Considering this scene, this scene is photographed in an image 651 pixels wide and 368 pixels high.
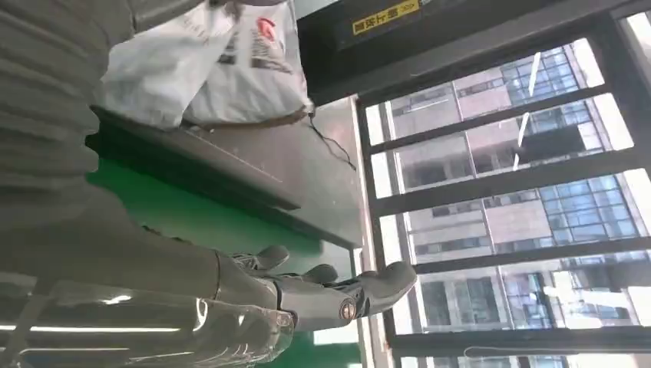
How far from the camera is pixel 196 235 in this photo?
41.1 centimetres

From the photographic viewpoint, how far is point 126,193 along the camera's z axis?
1.112ft

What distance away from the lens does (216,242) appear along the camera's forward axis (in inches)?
17.27
